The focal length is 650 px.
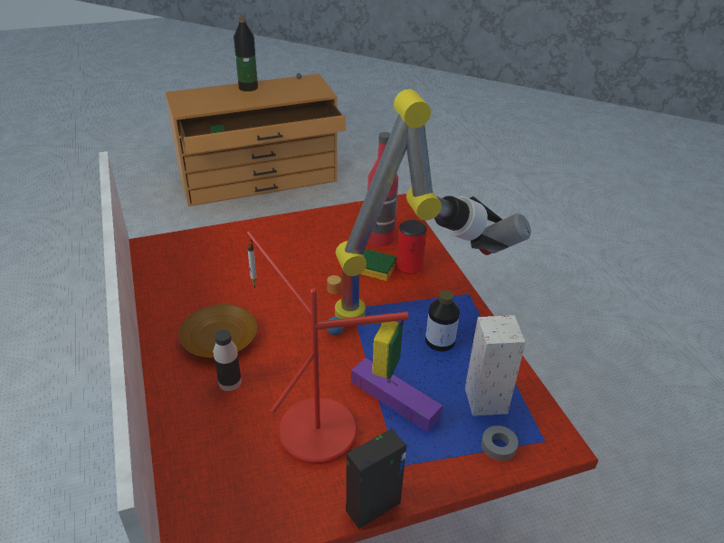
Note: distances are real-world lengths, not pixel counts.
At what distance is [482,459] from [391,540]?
2.264 feet

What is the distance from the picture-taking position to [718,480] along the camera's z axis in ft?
6.33

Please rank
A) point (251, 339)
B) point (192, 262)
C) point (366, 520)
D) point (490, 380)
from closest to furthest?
1. point (366, 520)
2. point (490, 380)
3. point (251, 339)
4. point (192, 262)

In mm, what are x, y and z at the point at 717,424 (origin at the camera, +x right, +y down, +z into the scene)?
(1135, 490, 2090)

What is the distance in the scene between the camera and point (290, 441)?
1207 mm

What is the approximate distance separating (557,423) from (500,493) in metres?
0.20

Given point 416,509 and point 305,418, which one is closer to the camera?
point 416,509

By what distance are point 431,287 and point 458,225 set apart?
27.9 cm

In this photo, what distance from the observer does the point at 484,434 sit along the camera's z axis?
1221mm

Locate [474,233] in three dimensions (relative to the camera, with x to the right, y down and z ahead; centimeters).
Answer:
(23.4, -8.0, 136.1)

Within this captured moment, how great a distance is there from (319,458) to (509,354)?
391 mm

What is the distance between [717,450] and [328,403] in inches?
55.27

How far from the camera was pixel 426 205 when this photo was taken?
49.71 inches

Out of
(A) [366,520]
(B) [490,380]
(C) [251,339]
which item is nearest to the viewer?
(A) [366,520]

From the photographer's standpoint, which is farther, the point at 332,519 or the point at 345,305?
the point at 345,305

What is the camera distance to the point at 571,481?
1917mm

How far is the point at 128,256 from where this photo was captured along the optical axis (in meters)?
1.59

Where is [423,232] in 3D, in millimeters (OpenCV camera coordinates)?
(147, -93, 1554)

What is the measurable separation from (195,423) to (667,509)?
137.9 centimetres

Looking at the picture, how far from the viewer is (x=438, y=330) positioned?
137.8 centimetres

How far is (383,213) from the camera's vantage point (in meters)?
1.64

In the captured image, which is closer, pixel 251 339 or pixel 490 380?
pixel 490 380

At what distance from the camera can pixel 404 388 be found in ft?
4.20
